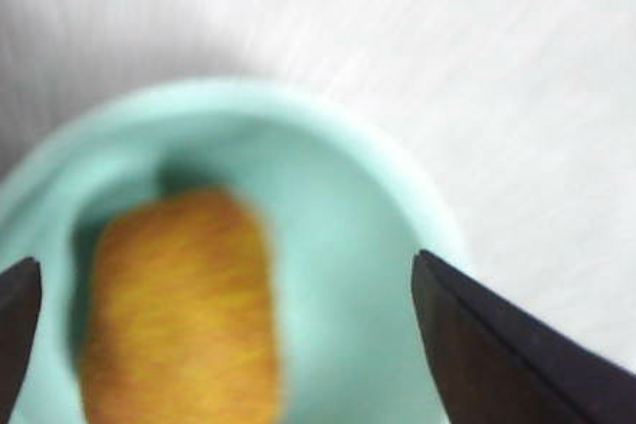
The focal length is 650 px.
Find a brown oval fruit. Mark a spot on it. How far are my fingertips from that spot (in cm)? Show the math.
Where the fingertips would meet: at (234, 272), depth ≈ 12.3 cm
Brown oval fruit: at (184, 324), depth ≈ 15.2 cm
Forward = object depth − fingertip depth = 15.2 − 12.3 = 2.9 cm
Right of the fingertips ≈ -1.1 cm
Down from the fingertips ≈ 1.9 cm
Straight-line distance = √(forward² + right² + down²) = √(2.9² + (-1.1)² + 1.9²) = 3.6 cm
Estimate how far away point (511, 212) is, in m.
0.219
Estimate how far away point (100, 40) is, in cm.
20.2
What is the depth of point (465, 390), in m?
0.100
